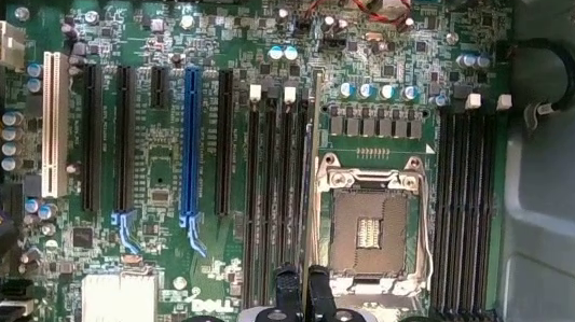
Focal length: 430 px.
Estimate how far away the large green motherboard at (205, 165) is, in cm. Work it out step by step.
True size ~ 31.8 cm
Opposite edges: (6, 174), (502, 153)
Size in pixels = sqrt((502 - 6)**2 + (174 - 153)**2) = 496 px
Distance = focal length * true size / size in pixels = 430 * 31.8 / 496 = 27.6 cm
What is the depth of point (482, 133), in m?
0.276
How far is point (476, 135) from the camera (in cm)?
27.3
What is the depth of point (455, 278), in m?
0.279
